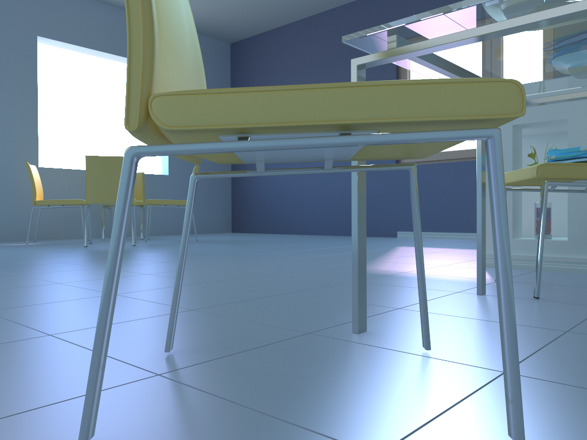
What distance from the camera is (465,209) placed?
460cm

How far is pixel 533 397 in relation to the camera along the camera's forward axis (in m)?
0.67

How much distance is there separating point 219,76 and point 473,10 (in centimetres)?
607

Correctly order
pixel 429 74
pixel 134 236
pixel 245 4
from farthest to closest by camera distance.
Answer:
pixel 245 4 > pixel 134 236 > pixel 429 74

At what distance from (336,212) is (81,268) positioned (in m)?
3.60

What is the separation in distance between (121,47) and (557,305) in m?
5.38

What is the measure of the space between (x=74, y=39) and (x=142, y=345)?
510cm

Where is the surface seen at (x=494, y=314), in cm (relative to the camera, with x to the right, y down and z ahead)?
(48, 23, 122)

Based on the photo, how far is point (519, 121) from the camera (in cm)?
217

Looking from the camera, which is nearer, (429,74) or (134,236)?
(429,74)

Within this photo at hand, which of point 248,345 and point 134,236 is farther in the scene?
point 134,236

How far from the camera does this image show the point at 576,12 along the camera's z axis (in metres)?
0.75

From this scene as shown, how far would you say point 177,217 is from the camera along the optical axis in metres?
6.11

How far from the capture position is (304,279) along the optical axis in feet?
6.14

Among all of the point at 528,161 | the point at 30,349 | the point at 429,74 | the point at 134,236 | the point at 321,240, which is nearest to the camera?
the point at 30,349

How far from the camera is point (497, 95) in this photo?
0.51 metres

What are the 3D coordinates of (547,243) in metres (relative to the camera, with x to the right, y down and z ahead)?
(1.05, 0.10, 2.10)

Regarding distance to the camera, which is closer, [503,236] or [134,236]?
[503,236]

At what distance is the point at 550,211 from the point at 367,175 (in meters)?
3.22

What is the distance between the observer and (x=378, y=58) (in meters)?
0.98

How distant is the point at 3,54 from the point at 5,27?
25 cm

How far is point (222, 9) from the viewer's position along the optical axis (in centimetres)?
559

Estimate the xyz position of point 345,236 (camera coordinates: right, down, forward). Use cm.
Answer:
(54, 18, 534)
